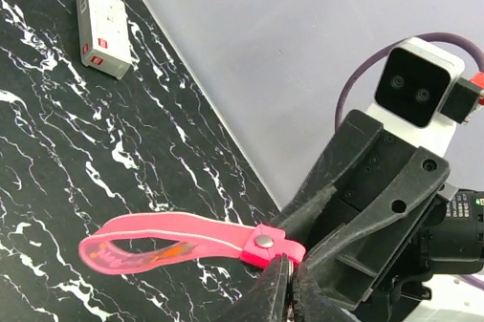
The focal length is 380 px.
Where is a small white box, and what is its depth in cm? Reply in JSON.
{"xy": [101, 12], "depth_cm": 50.9}
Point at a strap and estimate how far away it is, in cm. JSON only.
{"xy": [199, 237], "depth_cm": 15.5}
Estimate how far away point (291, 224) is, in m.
0.180
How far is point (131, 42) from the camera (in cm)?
58.3
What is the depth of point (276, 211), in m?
0.748
